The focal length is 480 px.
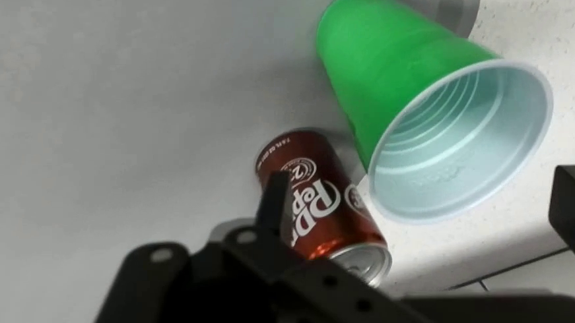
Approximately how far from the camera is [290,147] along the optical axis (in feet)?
1.027

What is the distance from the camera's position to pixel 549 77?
375mm

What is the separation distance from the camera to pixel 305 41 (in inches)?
11.28

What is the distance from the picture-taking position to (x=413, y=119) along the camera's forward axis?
252mm

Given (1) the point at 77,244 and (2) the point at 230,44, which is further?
(1) the point at 77,244

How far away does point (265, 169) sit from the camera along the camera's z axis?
1.048 feet

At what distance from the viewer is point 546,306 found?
88 millimetres

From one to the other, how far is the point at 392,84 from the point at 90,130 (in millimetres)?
179

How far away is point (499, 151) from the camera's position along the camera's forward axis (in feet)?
0.800

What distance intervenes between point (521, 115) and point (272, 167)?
0.503 feet

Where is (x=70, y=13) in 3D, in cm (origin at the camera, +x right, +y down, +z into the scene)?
(-10.5, -7.2, 24.0)

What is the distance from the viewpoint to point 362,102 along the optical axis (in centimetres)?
21.5

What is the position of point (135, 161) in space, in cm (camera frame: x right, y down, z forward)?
(-9.4, 0.0, 30.9)

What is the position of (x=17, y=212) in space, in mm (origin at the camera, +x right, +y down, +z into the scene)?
(-161, 30, 309)

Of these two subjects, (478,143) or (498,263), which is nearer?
(478,143)

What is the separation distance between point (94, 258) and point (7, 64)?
0.509 feet

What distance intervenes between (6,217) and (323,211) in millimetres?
192

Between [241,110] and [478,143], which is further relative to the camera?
[241,110]

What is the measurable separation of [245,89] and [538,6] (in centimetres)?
21.5

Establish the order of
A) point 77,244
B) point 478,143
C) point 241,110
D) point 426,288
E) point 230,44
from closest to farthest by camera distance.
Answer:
1. point 478,143
2. point 230,44
3. point 241,110
4. point 77,244
5. point 426,288

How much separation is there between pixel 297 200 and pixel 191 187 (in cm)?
8.7

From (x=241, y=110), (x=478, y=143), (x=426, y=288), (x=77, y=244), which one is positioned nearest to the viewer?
(x=478, y=143)

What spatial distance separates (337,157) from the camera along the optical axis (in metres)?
0.355
